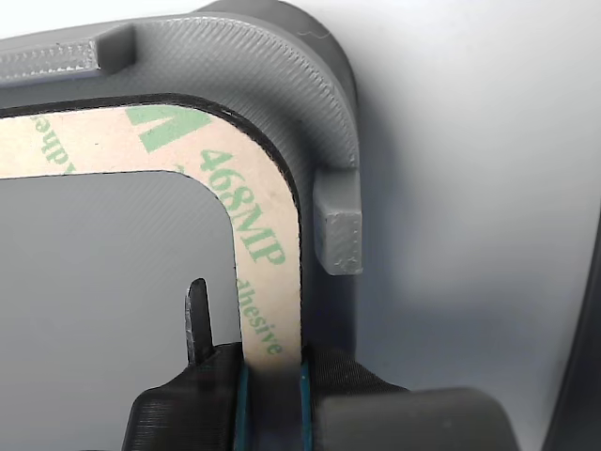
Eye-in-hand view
depth of the spot at pixel (418,200)
In millimetres, please. Reply in plain English. Answer: In this image, the depth of the spot at pixel (418,200) is roughly 187 millimeters.
For this image, is the camera closer to the spot at pixel (504,390) or not, when compared with the spot at pixel (454,107)? Yes or no? Answer: no
distance the spot at pixel (375,203) and the spot at pixel (454,107)
In millimetres, please. Reply in plain English. Answer: Measured point to point, the spot at pixel (375,203) and the spot at pixel (454,107) are 37 millimeters apart.
What's the z-distance of the spot at pixel (375,203) from the camera? In millimetres, please. Reply in plain English. Answer: Along the camera's viewing axis, the spot at pixel (375,203) is 189 millimeters out.
Give me the range from the camera to the spot at pixel (436,167). In millimetres, please. Reply in plain English. Answer: The distance between the lens and the spot at pixel (436,167) is 183 millimeters.
In terms of depth, which comes first from the camera: the spot at pixel (212,78) or the spot at pixel (381,223)? Reply in plain English. Answer: Of the spot at pixel (212,78) and the spot at pixel (381,223), nearest the camera position is the spot at pixel (212,78).
What distance is there between the spot at pixel (504,390) and the spot at pixel (381,223)? In millimetres, please. Reply in plain English. Answer: The spot at pixel (381,223) lies at a distance from the spot at pixel (504,390) of about 82 millimeters.
What distance separates the spot at pixel (436,167) from the spot at pixel (212,78)? In millimetres, please. Reply in plain English. Answer: Measured point to point, the spot at pixel (436,167) and the spot at pixel (212,78) are 84 millimeters apart.
